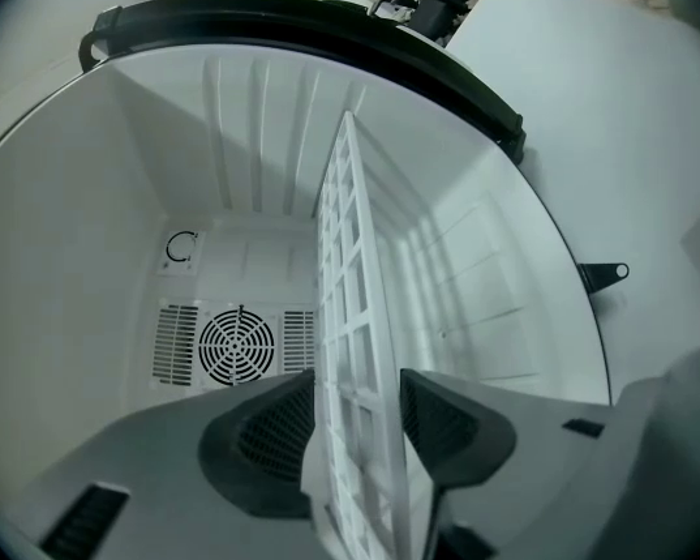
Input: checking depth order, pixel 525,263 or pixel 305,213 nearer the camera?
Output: pixel 525,263
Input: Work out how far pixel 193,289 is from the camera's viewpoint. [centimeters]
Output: approximately 20.3 cm
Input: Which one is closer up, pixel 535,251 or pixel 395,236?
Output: pixel 535,251
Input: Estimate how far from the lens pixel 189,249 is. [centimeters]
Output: approximately 21.7 cm
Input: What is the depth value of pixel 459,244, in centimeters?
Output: approximately 23.1 cm
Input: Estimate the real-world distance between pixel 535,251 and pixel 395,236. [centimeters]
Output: approximately 19.4 cm
